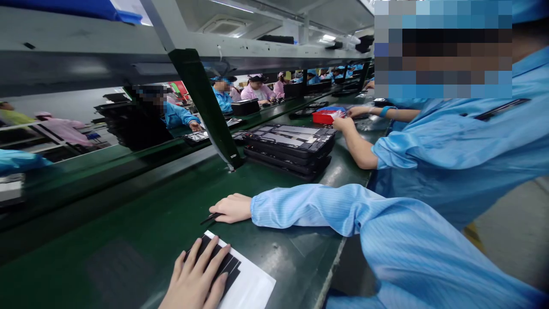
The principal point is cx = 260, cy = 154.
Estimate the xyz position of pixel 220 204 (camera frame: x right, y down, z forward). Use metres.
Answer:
(-0.086, 0.142, 0.287)

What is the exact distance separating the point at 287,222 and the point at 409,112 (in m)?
0.83

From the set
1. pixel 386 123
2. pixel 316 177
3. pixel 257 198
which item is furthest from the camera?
pixel 386 123

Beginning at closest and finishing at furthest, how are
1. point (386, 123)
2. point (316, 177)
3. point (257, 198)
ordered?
1. point (257, 198)
2. point (316, 177)
3. point (386, 123)

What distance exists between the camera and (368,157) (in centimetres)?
35.8

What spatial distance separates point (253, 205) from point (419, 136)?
1.314 ft

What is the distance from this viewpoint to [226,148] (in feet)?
1.34

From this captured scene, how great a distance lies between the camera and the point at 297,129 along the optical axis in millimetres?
420

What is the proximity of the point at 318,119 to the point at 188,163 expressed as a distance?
0.75 meters

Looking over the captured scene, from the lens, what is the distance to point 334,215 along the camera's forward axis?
0.23m

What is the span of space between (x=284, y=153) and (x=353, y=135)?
274mm

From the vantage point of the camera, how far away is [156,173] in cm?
53.7

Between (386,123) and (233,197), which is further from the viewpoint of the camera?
(386,123)

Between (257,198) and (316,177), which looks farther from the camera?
(316,177)

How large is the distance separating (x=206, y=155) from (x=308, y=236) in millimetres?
559

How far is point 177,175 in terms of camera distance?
507 mm

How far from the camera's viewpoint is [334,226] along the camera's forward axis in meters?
0.23

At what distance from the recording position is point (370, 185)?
0.52m

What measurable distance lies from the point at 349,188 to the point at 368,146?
8.04 inches

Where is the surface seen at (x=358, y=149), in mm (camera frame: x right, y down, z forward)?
(287, -21, 388)

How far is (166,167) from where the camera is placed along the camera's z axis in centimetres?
58.0

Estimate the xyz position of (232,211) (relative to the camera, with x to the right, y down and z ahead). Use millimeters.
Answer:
(-57, 154, 276)
